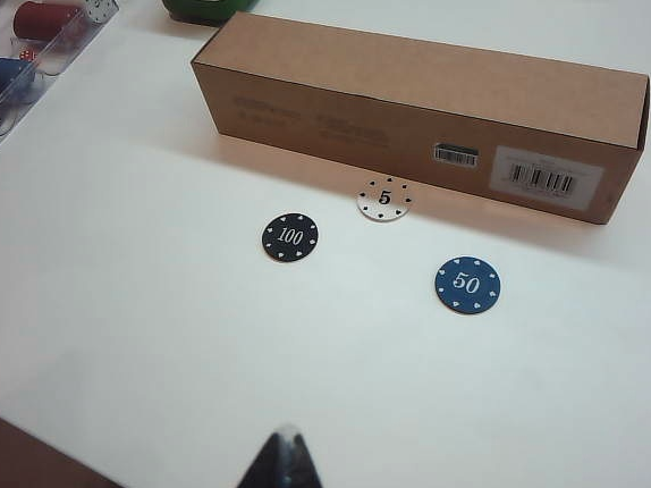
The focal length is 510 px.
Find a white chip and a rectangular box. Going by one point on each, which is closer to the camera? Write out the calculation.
White chip: pixel (385, 200), depth ~ 35.6 cm
Rectangular box: pixel (419, 90), depth ~ 32.0 cm
Compare the depths: 32.0 < 35.6
Answer: rectangular box
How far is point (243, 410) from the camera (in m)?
0.287
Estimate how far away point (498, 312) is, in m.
0.302
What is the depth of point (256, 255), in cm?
34.4
